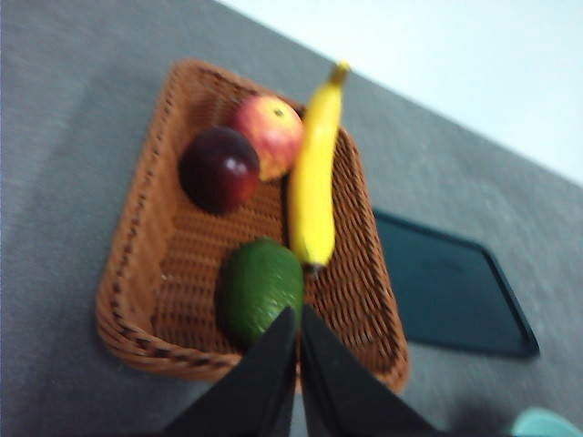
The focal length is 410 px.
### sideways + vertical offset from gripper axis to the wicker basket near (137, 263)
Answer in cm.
9.1 cm left; 3.3 cm down

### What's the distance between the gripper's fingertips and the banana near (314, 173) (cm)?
26.4 cm

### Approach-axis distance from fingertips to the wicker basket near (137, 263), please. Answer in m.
0.103 m

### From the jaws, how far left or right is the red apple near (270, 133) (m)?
0.025 m left

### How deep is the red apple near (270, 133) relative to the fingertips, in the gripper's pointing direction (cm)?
24.8 cm

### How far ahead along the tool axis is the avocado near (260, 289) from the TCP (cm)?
12.6 cm

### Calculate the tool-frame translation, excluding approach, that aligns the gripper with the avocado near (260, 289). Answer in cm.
2.5 cm left; 6.4 cm down

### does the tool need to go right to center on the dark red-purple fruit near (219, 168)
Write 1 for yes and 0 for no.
0

